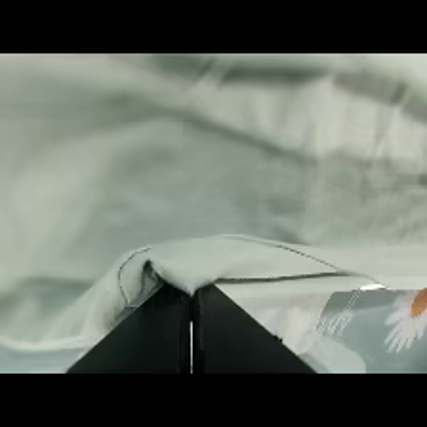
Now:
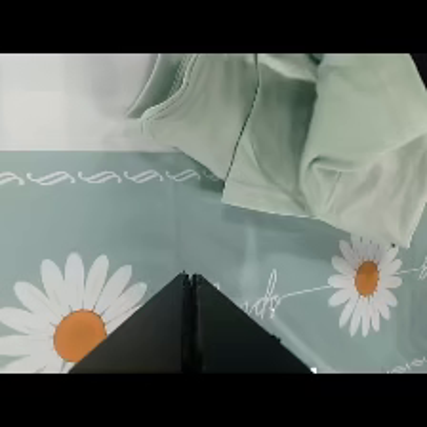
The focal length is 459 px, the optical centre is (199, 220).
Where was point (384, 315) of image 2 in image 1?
[420, 336]
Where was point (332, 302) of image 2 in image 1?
[389, 323]
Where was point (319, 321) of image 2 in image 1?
[372, 340]
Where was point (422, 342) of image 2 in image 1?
out of view
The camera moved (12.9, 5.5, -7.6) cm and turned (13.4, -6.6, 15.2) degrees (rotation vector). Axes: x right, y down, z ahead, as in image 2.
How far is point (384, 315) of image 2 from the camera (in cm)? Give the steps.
In image 1: (420, 336)
Lens distortion: small
Corrected for the turn = (420, 336) rotated by (-13.4, 6.6, -15.2) degrees = (553, 389)
Parallax in x = 553 - 384 = 169 px
Pixels from centre = 553 - 199 = 354 px
Depth = (focal length · move right - pixels from centre · move ahead) / parallax = (459 · 12.9 - 354 · (-7.6)) / 169 = (5921.1 - (-2690.4)) / 169 = 8611.5 / 169 = 51.0 cm
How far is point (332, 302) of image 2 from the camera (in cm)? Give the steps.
In image 1: (389, 323)
Lens distortion: small
Corrected for the turn = (389, 323) rotated by (-13.4, 6.6, -15.2) degrees = (510, 383)
Parallax in x = 510 - 332 = 178 px
Pixels from centre = 510 - 199 = 311 px
Depth = (focal length · move right - pixels from centre · move ahead) / parallax = (459 · 12.9 - 311 · (-7.6)) / 178 = (5921.1 - (-2363.6)) / 178 = 8284.7 / 178 = 46.5 cm
